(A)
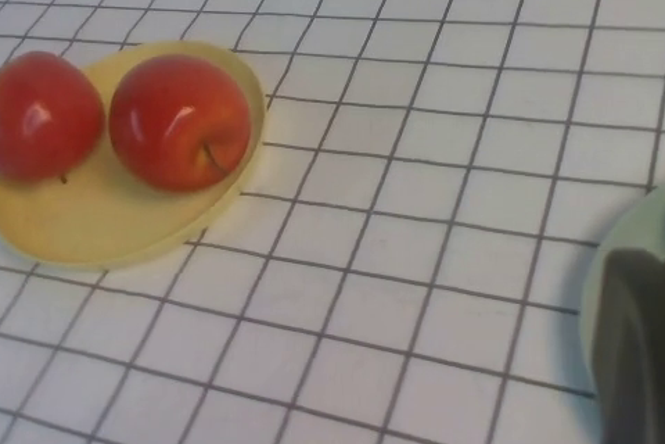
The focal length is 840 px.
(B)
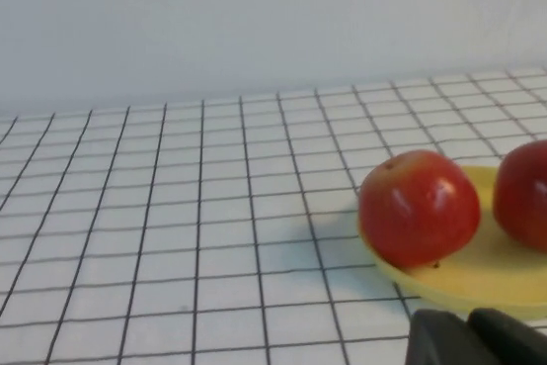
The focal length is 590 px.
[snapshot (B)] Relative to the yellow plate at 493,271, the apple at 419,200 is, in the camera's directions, 62 mm left, 48 mm up and 33 mm back.
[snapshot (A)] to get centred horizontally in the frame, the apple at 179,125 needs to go right.
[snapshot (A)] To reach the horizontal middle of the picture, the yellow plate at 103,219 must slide right.
